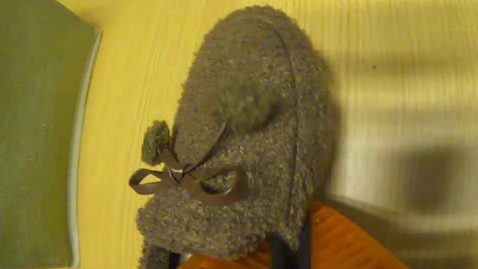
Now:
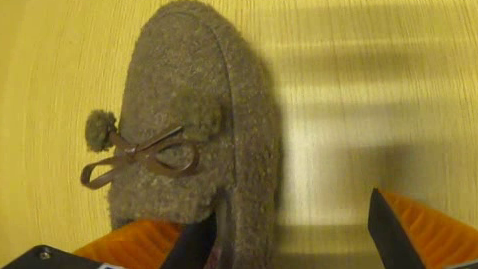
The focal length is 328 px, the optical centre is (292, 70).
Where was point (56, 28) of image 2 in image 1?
[329, 42]
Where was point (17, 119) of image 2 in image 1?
hidden
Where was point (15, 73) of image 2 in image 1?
hidden
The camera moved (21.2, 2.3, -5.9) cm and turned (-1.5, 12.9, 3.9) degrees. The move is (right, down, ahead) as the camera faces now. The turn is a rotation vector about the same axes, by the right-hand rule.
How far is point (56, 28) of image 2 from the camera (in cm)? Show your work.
Match in image 1: (329, 42)
Lens distortion: too large to triangulate
Depth ~ 26.6 cm
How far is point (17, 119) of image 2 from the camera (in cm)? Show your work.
Match in image 1: hidden, so can't triangulate
Depth ~ 23.6 cm
